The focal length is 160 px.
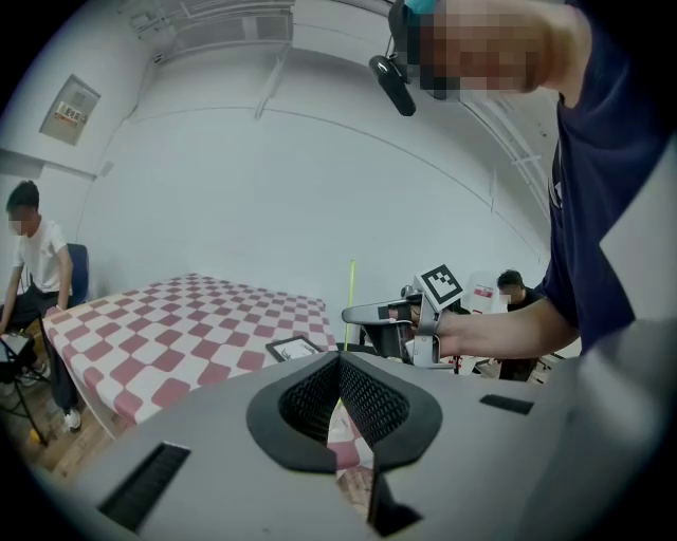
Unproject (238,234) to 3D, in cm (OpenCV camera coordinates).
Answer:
(-68.8, -26.0, 98.4)

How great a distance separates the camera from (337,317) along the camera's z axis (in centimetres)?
120.7

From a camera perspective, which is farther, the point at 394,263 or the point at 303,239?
the point at 394,263

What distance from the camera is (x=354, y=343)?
4.088 ft

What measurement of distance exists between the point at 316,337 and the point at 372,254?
77.9 cm

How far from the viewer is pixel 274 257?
105.5cm

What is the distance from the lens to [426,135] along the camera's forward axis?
1140 millimetres

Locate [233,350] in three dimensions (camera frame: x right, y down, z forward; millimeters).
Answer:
(-314, 237, 399)

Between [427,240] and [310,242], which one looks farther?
[427,240]

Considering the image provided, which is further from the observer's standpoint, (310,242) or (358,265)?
(358,265)

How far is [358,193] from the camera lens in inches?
43.34

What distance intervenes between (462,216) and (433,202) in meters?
0.421

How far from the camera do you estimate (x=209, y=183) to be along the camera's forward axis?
88.4cm

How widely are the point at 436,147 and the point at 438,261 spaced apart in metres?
1.129

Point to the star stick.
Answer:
(351, 283)

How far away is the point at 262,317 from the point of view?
26.02 inches

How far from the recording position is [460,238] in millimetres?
1342

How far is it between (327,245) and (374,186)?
0.588m
